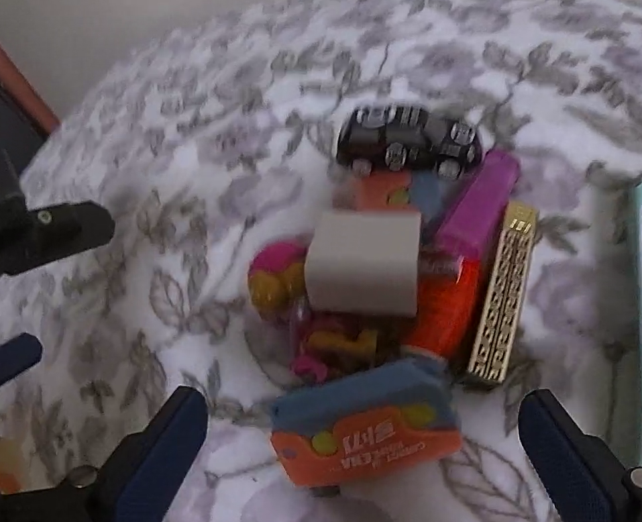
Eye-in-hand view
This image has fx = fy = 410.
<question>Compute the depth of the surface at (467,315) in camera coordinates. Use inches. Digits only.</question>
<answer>6.2</answer>
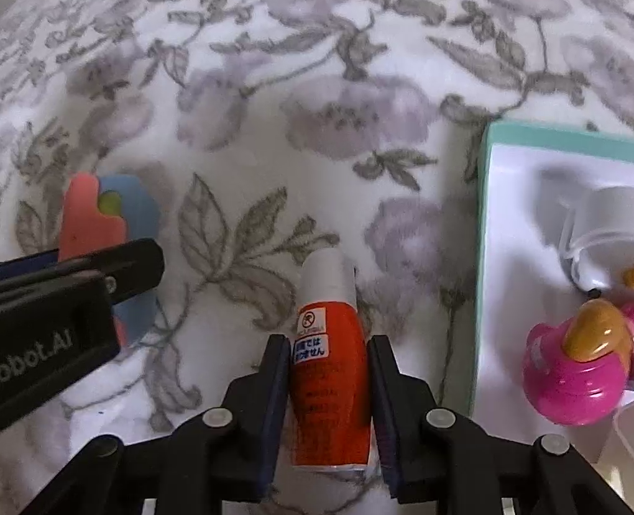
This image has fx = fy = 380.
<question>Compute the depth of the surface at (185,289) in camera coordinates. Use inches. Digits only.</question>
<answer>6.5</answer>
